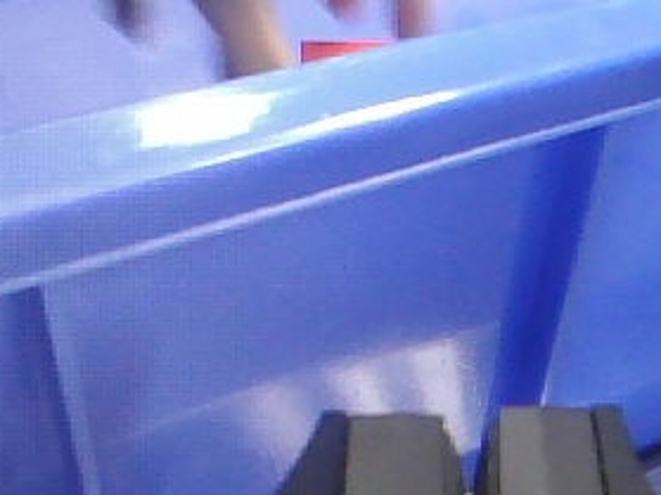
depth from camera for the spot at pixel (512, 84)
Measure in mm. Depth: 184 mm.
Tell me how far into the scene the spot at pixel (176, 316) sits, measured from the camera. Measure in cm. Estimated at 20.9 cm.
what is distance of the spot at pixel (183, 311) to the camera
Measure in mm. It's about 209 mm away.
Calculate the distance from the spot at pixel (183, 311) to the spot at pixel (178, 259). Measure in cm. Just about 1.3 cm.
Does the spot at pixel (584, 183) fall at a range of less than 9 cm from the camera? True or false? false
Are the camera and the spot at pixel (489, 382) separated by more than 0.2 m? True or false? true
